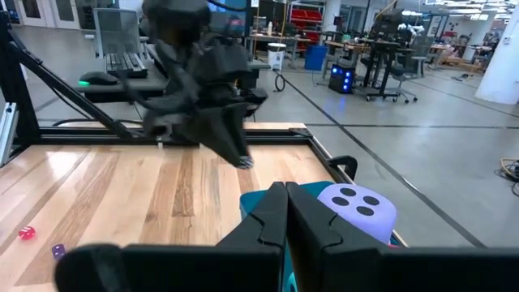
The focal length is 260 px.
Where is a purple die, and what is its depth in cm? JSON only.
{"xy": [359, 205], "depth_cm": 27.6}
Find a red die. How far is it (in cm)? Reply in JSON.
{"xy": [27, 232], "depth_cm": 39.6}
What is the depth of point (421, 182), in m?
2.295
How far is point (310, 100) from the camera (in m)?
4.298
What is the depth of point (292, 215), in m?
0.084
